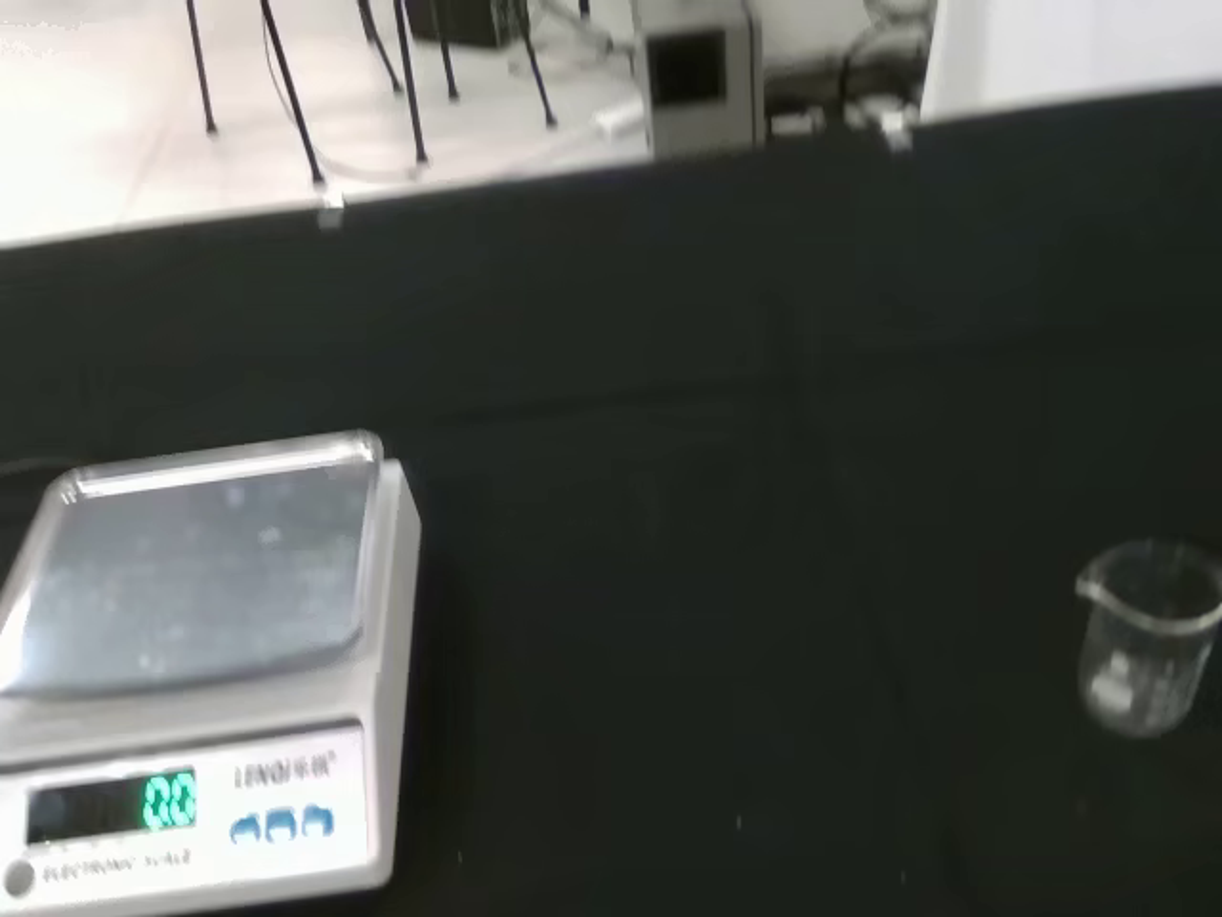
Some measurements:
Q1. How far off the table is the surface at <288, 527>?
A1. About 0.068 meters.

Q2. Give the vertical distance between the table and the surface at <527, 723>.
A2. About 0.000 meters.

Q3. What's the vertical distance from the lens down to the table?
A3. About 0.466 meters.

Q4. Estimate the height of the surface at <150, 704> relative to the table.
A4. About 0.051 meters.

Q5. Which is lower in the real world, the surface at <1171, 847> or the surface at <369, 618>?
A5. The surface at <1171, 847>.

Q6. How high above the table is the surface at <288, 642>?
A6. About 0.065 meters.

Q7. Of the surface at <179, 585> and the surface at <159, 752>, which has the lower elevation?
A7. The surface at <159, 752>.

